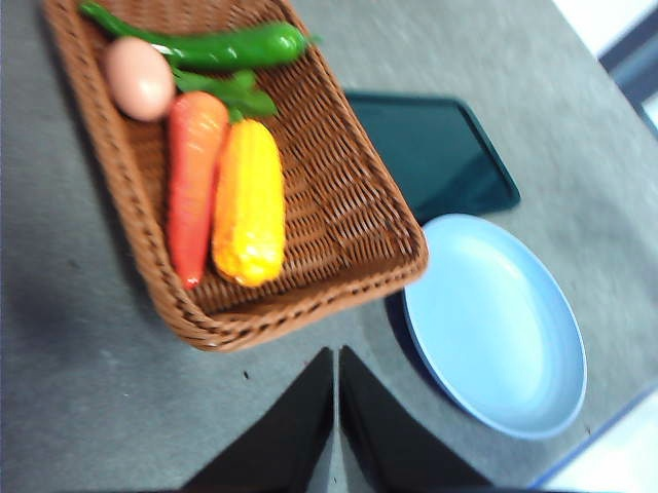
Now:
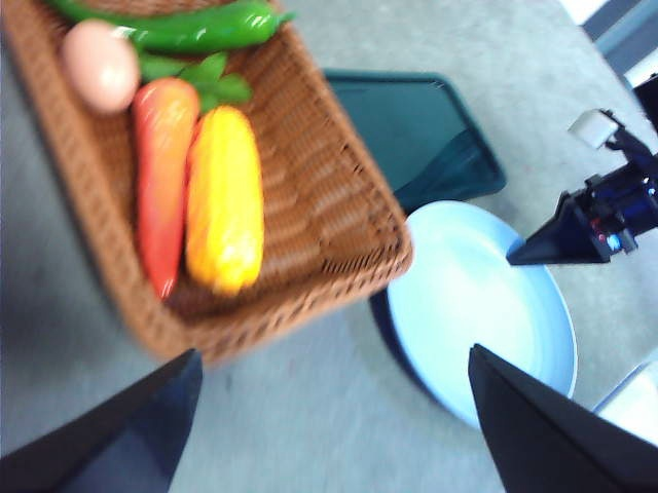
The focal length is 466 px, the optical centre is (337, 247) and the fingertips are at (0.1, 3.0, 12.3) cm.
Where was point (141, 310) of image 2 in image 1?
[169, 298]
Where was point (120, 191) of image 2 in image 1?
[153, 192]
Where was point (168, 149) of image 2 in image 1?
[198, 155]
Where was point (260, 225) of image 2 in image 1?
[282, 228]
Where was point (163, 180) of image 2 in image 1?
[193, 182]
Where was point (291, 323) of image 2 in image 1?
[309, 317]
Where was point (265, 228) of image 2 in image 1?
[287, 232]
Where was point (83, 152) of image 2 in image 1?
[121, 154]
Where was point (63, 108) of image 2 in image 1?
[104, 113]
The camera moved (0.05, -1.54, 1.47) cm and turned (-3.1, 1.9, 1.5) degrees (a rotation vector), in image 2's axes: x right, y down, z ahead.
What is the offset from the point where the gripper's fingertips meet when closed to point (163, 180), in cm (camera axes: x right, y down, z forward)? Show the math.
Same point in image 1: (193, 182)
Lens distortion: small
Corrected for the turn = (193, 182) rotated by (3.1, -1.9, -1.5) degrees = (172, 159)
Parallax in y = 159 − 180 = -21 px
Pixels from centre = 159 − 247 = -88 px
Depth = (focal length × move down − pixels from centre × move ahead) / parallax = (466 × (-1.54) − (-88) × 1.47) / (-21) = (-717.64 − (-129.36)) / (-21) = -588.28 / (-21) = 28.0 cm
Right of the camera ≈ -10.3 cm
Down from the camera ≈ -4.0 cm
From the fingertips = (right, down, depth) − fingertips = (-10.3, -4.0, 28.0) − (0.1, 3.0, 12.3) = (-10.4, -7.0, 15.7) cm
Would closing now pinch that exact spot? no
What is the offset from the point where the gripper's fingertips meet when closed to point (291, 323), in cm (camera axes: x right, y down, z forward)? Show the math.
Same point in image 1: (309, 317)
Lens distortion: small
Corrected for the turn = (309, 317) rotated by (3.1, -1.9, -1.5) degrees = (295, 292)
Parallax in y = 292 − 323 = -31 px
Pixels from centre = 292 − 247 = 45 px
Depth = (focal length × move down − pixels from centre × move ahead) / parallax = (466 × (-1.54) − 45 × 1.47) / (-31) = (-717.64 − 66.15) / (-31) = -783.79 / (-31) = 25.3 cm
Right of the camera = (x − centre x) × depth / focal length = (291 − 337) × 25.3 / 466 = -2.5 cm
Down from the camera = (y − centre y) × depth / focal length = (323 − 247) × 25.3 / 466 = 4.1 cm
From the fingertips = (right, down, depth) − fingertips = (-2.5, 4.1, 25.3) − (0.1, 3.0, 12.3) = (-2.6, 1.1, 13.0) cm
Would closing now pinch that exact spot? no
